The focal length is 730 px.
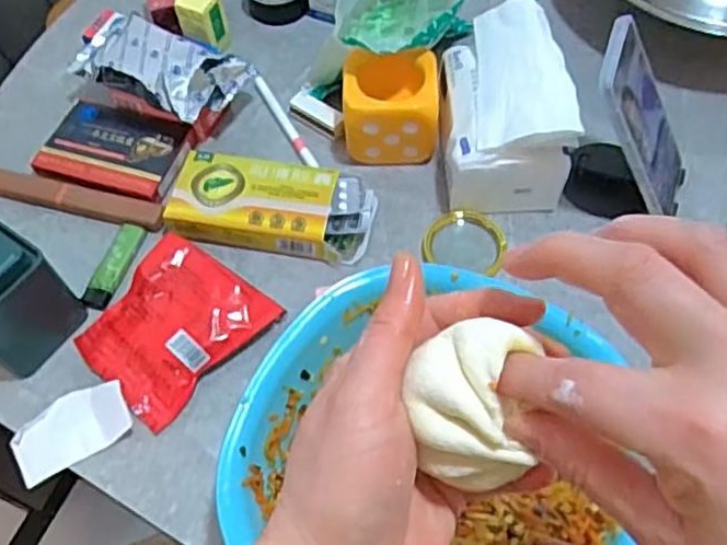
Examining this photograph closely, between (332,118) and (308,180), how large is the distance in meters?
0.091

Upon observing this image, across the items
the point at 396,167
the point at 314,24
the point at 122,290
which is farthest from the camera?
the point at 314,24

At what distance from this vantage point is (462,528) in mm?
442

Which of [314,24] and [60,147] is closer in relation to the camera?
[60,147]

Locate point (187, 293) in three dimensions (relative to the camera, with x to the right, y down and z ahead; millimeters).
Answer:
(-142, 17, 587)

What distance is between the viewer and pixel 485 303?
0.900ft

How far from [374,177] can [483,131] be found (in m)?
0.125

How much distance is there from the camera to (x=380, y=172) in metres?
0.683

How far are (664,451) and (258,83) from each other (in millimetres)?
614

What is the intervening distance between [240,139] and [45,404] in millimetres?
300

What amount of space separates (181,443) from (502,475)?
13.74 inches

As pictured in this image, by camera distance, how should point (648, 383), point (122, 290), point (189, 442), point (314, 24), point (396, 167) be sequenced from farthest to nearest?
point (314, 24), point (396, 167), point (122, 290), point (189, 442), point (648, 383)

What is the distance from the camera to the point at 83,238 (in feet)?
2.162

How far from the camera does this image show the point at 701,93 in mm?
732

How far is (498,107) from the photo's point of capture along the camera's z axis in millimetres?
591

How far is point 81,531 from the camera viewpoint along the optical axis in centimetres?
128.7

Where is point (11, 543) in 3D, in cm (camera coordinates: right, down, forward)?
(-61.2, 47.1, 126.5)

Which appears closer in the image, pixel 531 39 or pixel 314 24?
pixel 531 39

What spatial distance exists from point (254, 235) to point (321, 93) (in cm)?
18.9

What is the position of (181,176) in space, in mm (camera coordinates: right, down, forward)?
(-163, -86, 650)

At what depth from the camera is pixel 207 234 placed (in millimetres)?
633

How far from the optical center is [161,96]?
2.132 ft

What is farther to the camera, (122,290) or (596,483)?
(122,290)
